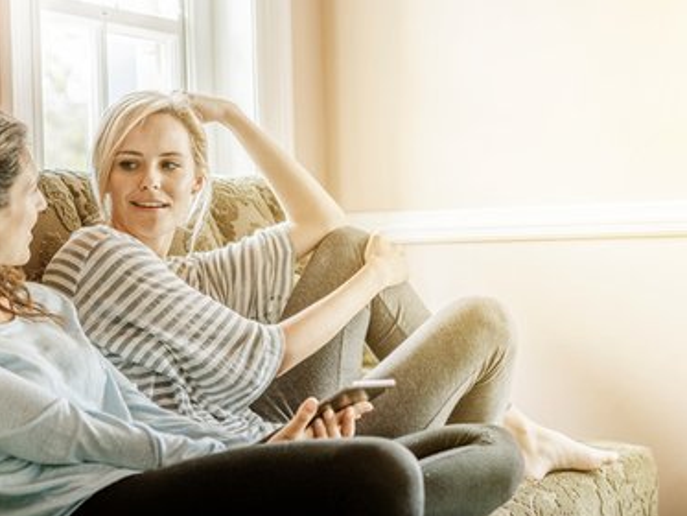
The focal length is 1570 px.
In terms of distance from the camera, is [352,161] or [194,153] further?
[352,161]

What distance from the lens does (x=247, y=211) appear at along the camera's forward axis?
3.00 m

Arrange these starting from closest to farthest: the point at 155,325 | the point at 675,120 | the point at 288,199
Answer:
the point at 155,325, the point at 288,199, the point at 675,120

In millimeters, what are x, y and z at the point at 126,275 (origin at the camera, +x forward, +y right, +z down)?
(2356, -326, 26)

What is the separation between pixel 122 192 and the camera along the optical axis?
2.52 metres

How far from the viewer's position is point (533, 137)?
3627mm

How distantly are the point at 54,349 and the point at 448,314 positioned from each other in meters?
0.76

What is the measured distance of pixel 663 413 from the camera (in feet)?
11.5

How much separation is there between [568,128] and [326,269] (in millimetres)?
1043

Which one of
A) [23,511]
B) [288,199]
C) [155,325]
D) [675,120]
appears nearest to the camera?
[23,511]

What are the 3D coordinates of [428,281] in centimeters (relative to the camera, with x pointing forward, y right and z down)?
(380, 21, 6)

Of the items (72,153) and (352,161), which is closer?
(72,153)

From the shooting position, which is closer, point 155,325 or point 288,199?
point 155,325

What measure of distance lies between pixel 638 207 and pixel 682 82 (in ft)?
0.96

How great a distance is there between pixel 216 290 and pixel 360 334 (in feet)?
0.87

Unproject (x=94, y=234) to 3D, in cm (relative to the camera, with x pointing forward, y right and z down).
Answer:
(237, -38, -3)

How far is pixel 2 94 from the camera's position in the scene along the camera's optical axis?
9.52ft

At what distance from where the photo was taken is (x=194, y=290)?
244 cm

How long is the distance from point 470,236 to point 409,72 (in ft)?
1.42

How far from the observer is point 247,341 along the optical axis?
243 cm

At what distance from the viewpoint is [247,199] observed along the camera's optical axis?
3036mm

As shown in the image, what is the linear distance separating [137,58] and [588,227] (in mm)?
1093

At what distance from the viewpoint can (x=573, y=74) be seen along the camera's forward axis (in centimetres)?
357
